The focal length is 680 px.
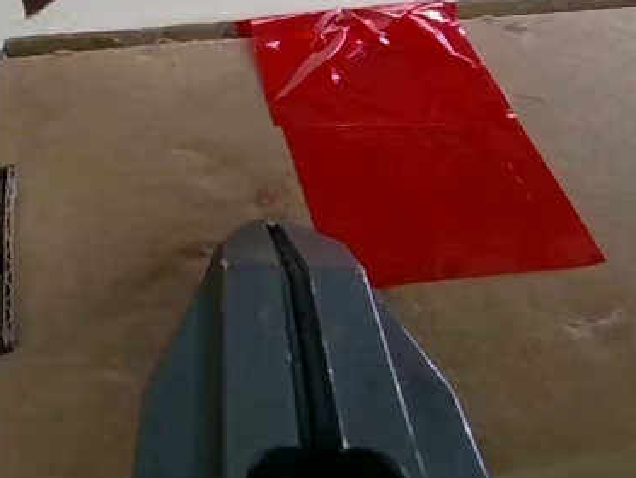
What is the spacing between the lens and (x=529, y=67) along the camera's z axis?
0.140 meters

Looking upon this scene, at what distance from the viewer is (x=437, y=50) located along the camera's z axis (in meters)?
0.140

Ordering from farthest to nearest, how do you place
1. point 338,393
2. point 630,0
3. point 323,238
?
point 630,0
point 323,238
point 338,393

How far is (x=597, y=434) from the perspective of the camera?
0.095 m

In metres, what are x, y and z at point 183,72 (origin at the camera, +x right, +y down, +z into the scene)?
(-0.026, -0.032, 0.127)

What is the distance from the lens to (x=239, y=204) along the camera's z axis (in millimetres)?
111

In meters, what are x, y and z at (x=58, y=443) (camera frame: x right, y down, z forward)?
(-0.033, 0.026, 0.083)

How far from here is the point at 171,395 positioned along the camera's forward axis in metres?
0.063

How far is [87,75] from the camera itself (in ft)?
0.404

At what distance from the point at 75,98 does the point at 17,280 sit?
0.131ft

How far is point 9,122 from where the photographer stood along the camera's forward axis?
11.6cm

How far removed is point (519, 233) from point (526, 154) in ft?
0.063

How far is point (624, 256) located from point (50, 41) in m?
0.110

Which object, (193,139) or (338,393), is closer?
(338,393)

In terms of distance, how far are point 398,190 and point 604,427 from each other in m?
0.046

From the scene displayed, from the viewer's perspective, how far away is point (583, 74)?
0.460 ft

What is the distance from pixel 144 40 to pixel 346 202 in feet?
0.181

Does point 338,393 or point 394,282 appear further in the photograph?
point 394,282

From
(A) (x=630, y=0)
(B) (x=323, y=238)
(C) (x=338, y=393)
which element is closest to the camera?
(C) (x=338, y=393)

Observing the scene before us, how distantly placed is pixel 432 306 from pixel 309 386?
1.66 inches

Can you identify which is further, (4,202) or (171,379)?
(4,202)

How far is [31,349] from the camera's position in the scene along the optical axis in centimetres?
9.1

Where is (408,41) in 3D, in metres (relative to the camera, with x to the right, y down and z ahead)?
(0.018, -0.041, 0.141)
